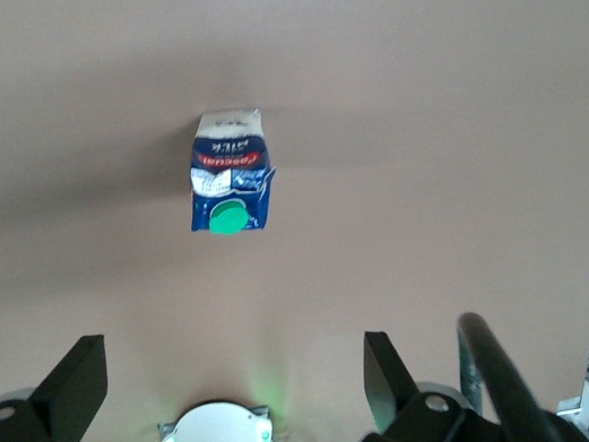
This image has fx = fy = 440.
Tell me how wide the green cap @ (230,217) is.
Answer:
3.2 centimetres.
